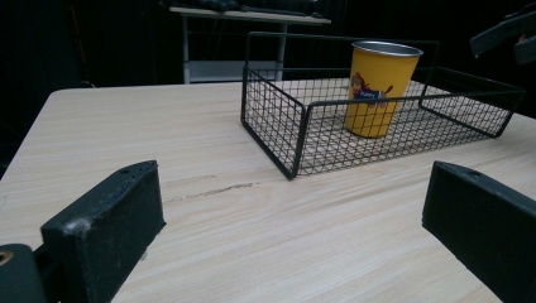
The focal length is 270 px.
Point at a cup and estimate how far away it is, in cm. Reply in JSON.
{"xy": [384, 59], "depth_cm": 32.0}
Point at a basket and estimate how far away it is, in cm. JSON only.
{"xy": [445, 104], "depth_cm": 55.4}
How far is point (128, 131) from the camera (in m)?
0.336
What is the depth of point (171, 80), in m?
1.969
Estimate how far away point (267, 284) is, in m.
0.168
